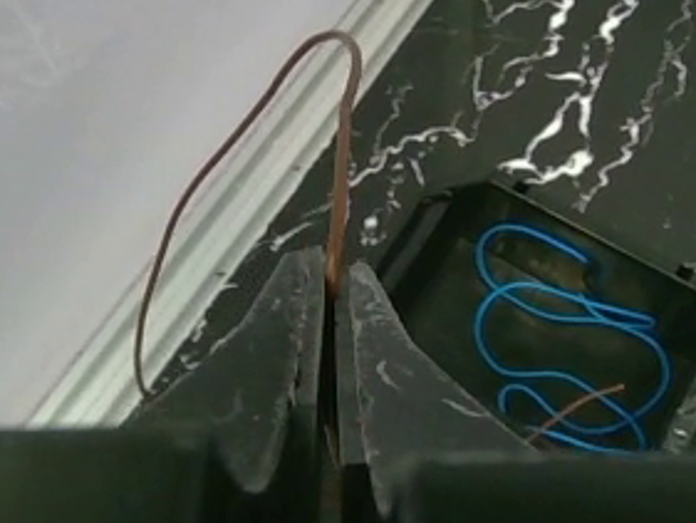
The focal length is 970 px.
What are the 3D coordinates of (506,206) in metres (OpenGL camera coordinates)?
(0.083, 0.029, -0.505)

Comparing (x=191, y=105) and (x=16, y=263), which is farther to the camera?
(x=191, y=105)

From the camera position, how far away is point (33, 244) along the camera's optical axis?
1.629ft

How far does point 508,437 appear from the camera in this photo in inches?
3.51

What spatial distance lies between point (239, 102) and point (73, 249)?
0.147 meters

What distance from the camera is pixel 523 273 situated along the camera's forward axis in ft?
1.798

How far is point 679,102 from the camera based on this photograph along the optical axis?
59.6 centimetres

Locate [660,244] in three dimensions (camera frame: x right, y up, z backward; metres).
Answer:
(0.180, 0.011, -0.557)

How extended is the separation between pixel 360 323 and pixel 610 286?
0.410 metres

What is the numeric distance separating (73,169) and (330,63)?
0.678ft

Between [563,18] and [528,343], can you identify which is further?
[563,18]

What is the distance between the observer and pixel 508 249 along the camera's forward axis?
53.6 centimetres

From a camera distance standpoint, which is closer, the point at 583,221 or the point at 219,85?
the point at 583,221

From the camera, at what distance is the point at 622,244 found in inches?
18.67

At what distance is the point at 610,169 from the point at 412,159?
0.120 metres

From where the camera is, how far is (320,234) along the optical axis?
0.578 m

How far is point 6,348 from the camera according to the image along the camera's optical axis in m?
0.521

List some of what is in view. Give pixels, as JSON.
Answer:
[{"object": "blue cable", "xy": [546, 316]}, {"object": "thin brown-red cable", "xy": [345, 140]}]
